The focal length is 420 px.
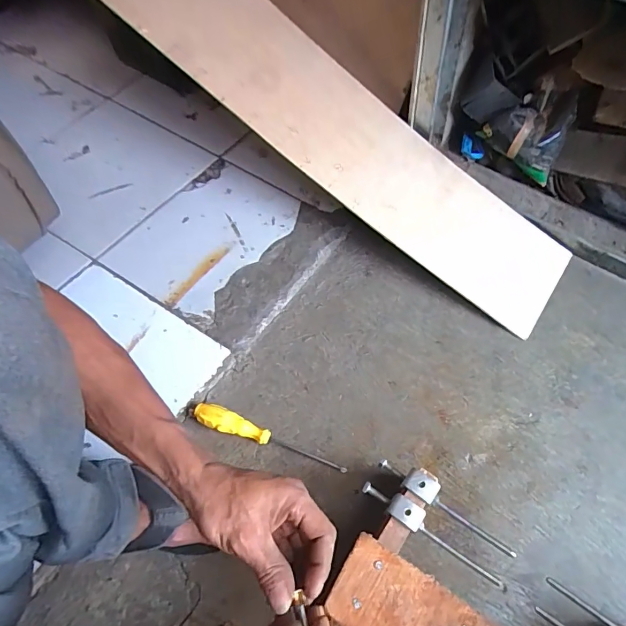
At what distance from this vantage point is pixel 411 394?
60.4 cm

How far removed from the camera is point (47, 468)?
0.29 meters

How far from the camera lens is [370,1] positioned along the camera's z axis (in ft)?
3.08

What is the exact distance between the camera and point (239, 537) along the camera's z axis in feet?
1.06

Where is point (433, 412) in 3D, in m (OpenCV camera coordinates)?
(0.179, 0.146, 0.587)

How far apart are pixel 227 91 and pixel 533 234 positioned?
54.0 centimetres

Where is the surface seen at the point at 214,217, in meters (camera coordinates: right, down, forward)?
(-0.162, -0.163, 0.791)

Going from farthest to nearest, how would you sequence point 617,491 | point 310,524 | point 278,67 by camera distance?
1. point 278,67
2. point 617,491
3. point 310,524

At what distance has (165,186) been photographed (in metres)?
0.83

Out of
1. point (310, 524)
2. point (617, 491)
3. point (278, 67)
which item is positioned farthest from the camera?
point (278, 67)

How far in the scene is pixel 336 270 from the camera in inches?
29.32

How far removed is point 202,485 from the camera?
344 mm

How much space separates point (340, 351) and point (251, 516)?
1.162ft

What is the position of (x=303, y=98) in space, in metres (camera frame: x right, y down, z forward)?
(-0.006, -0.340, 0.715)

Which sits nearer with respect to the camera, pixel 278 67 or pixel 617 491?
pixel 617 491

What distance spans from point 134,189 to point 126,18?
0.25 m

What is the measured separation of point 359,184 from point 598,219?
444 millimetres

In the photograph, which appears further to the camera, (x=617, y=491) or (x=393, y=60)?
(x=393, y=60)

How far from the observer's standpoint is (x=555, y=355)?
60.8cm

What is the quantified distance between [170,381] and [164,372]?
19mm

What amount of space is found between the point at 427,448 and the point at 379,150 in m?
0.48

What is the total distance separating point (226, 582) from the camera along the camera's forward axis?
50.7 centimetres

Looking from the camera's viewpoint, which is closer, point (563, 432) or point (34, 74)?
point (563, 432)
